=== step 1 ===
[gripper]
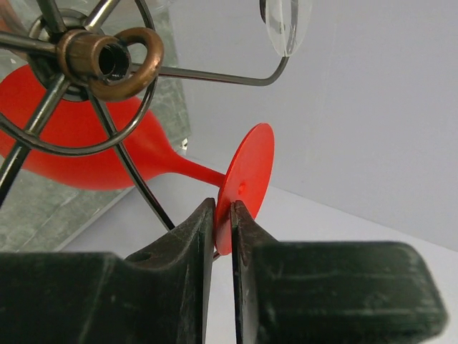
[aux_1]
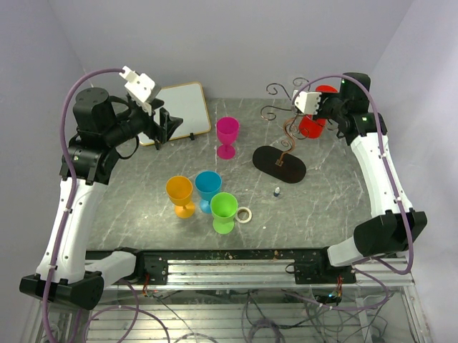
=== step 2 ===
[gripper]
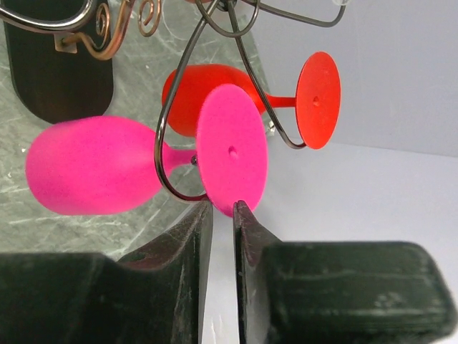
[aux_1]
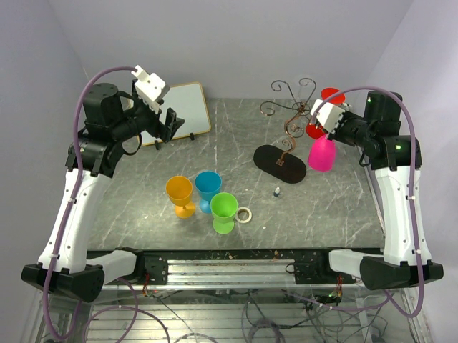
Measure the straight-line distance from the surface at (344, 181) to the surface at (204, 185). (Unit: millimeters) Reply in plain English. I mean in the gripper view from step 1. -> The real-world distance between the surface at (344, 181) and the surface at (204, 185) is approximately 280 mm.
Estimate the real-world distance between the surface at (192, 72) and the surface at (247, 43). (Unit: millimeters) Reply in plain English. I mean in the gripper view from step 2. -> The vector from the surface at (192, 72) to the surface at (247, 43) has a length of 375 mm.
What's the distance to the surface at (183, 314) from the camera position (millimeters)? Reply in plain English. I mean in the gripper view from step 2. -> Along the camera's viewing axis, the surface at (183, 314) is 65 mm out.
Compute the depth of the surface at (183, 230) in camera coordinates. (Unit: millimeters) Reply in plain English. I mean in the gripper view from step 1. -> From the look of it, the surface at (183, 230) is 97 mm from the camera.
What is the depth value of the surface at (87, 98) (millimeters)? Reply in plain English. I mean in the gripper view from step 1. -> The photo places the surface at (87, 98) at a depth of 87 mm.
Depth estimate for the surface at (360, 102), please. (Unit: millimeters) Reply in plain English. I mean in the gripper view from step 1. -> The surface at (360, 102) is at a depth of 408 mm.
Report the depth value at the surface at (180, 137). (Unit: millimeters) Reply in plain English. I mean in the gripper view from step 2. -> The surface at (180, 137) has a depth from the camera of 536 mm.
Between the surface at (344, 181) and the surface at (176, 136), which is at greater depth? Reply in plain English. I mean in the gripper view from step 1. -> Given the surface at (344, 181) and the surface at (176, 136), the farther one from the lens is the surface at (176, 136).
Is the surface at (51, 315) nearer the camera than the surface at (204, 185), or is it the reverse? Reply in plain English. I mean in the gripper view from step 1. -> For the surface at (51, 315) versus the surface at (204, 185), closer to the camera is the surface at (51, 315).
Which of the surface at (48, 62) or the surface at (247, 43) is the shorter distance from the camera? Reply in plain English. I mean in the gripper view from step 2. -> From the camera's viewpoint, the closer of the surface at (48, 62) and the surface at (247, 43) is the surface at (48, 62).
